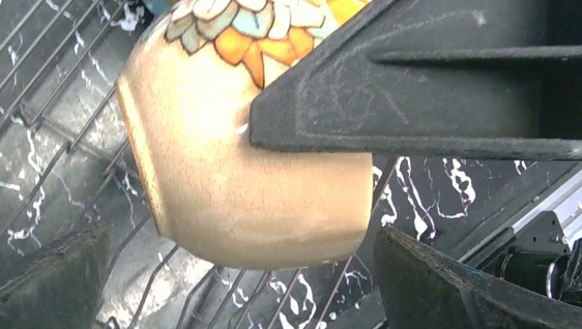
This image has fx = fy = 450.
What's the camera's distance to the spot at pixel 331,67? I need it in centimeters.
about 11.5 cm
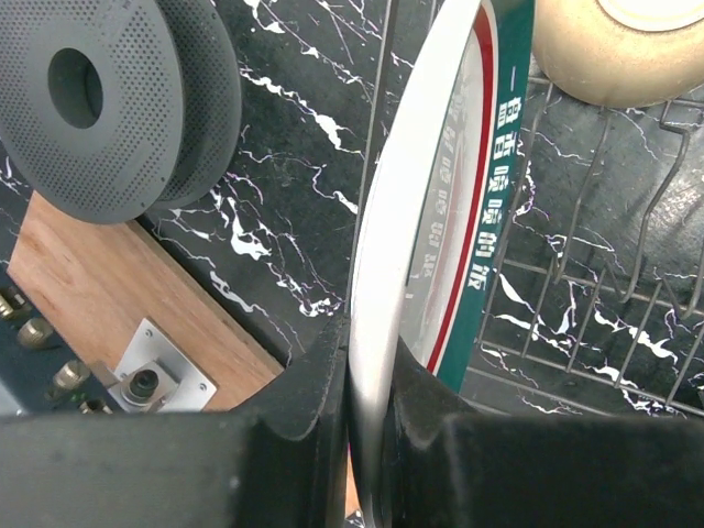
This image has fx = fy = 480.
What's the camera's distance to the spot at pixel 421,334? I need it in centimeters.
about 21.7 cm
